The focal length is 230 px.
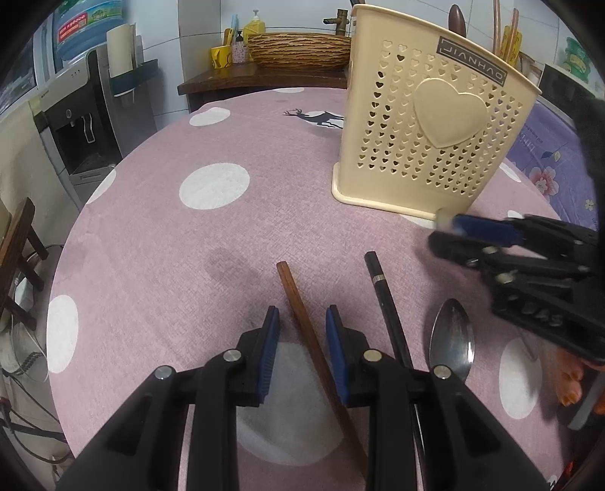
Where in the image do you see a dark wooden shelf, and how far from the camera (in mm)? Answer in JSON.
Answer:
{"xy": [261, 77], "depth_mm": 539}

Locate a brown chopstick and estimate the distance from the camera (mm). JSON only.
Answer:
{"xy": [306, 332], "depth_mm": 125}

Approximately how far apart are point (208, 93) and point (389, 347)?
32.62 inches

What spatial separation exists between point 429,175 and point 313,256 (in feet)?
0.362

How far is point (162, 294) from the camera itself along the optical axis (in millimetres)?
133

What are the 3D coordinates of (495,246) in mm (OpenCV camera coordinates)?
(102, -4, 92)

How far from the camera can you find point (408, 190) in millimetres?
171

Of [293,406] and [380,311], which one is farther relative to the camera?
[380,311]

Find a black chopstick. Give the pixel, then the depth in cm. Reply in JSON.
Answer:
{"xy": [385, 302], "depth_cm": 13.6}

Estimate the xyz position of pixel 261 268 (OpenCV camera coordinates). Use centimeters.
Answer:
(-2.7, 1.0, 15.0)

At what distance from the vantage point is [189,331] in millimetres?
121

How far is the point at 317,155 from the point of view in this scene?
237 millimetres

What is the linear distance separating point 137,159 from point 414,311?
1.143 feet

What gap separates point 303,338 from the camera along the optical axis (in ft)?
0.409

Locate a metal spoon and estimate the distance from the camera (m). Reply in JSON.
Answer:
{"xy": [452, 344], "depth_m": 0.106}

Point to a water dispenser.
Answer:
[87,117]

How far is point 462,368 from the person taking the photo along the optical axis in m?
0.103

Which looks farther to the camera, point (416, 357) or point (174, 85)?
point (174, 85)

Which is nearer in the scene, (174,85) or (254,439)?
(254,439)

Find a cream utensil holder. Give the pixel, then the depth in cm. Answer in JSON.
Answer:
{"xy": [427, 136], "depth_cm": 12.7}

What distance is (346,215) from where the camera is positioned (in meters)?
0.183

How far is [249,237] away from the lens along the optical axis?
16.4 centimetres
